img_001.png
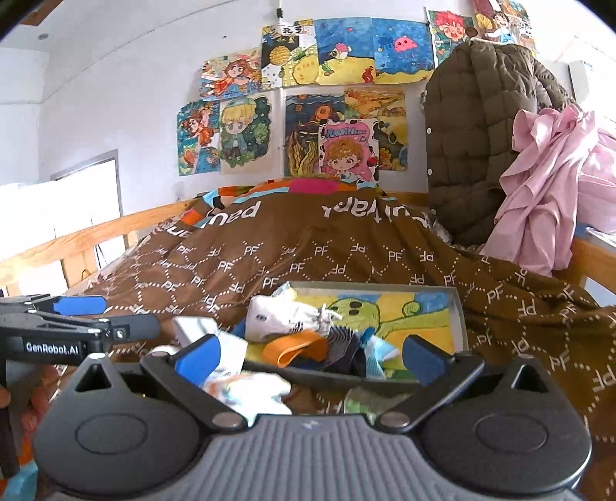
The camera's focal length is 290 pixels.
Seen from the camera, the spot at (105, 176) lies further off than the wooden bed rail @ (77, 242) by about 80.4 centimetres.
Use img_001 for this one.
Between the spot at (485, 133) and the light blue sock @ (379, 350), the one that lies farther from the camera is the spot at (485, 133).
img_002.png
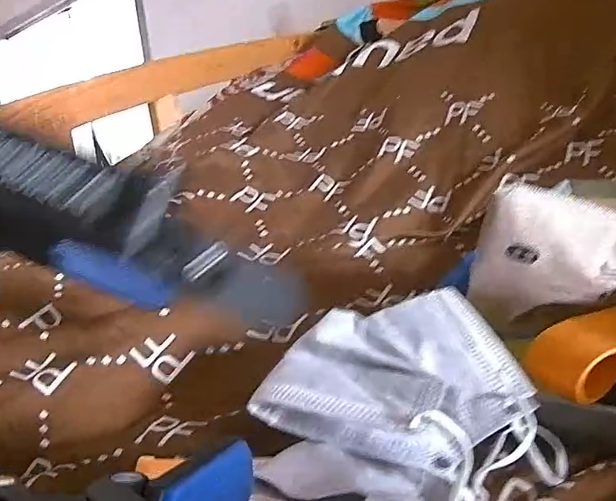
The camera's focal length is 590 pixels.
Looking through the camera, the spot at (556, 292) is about 25.6 centimetres away.
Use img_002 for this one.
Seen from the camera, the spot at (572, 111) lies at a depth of 48.4 centimetres.
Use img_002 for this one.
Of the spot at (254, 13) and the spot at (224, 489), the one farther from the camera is the spot at (254, 13).
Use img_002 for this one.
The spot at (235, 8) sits 133.3 centimetres from the camera.
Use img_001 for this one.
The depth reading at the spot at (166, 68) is 107.9 centimetres.
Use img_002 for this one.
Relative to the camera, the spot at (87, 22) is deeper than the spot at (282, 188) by 113.9 centimetres.
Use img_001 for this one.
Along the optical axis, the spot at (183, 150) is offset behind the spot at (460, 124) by 56.0 centimetres.
